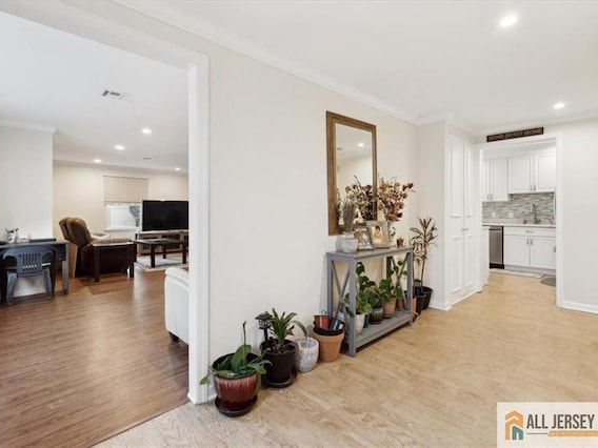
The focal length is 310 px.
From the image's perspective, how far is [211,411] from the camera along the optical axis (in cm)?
199

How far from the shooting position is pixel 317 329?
2.71 meters

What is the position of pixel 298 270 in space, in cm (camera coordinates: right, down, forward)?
(-1, 42, 276)

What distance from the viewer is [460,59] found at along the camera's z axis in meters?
2.62

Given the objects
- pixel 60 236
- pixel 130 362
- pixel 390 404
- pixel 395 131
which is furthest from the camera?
pixel 60 236

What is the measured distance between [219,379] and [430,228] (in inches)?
130

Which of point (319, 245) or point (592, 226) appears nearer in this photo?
point (319, 245)

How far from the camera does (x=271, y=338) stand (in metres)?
2.44

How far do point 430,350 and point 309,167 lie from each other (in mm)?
2002

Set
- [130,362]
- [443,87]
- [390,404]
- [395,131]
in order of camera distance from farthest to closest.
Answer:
[395,131], [443,87], [130,362], [390,404]

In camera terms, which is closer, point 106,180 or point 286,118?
point 286,118

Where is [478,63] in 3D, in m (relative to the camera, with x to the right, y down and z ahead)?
(1.54, -1.38, 2.69)

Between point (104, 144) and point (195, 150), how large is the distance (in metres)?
5.02

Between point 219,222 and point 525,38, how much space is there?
8.51 feet

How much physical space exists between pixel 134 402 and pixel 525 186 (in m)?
7.51

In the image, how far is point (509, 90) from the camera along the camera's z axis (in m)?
3.30

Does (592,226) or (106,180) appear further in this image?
(106,180)

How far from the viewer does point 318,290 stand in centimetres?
295

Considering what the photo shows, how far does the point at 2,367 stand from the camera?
2523 millimetres

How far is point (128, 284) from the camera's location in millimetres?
5451

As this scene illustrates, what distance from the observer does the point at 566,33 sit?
2234mm

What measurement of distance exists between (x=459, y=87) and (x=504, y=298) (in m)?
3.16

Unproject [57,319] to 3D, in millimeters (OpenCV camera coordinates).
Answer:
(-2904, 1144, 3704)
